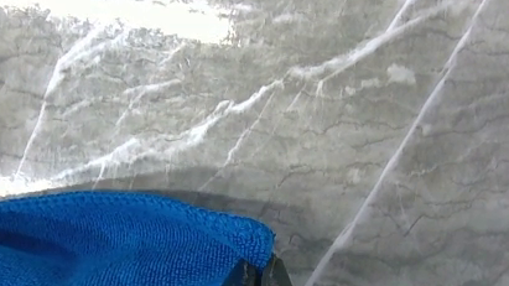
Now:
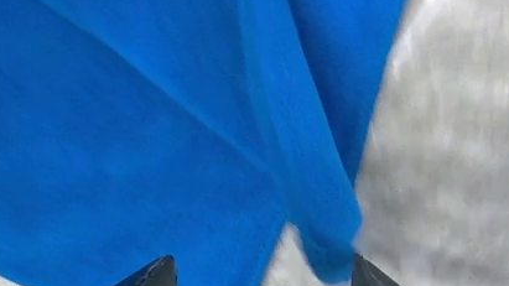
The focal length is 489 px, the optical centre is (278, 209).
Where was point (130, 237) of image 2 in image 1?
out of view
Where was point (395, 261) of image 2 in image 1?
out of view
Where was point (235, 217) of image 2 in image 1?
out of view
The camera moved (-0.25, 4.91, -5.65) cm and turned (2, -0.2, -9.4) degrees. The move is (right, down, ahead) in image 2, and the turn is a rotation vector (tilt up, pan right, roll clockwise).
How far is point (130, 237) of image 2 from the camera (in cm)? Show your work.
Same point in image 1: out of view, so can't triangulate
Depth by eye: about 23.6 cm
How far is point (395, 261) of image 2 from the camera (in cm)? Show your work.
Same point in image 1: out of view, so can't triangulate
Depth by eye: about 22.8 cm
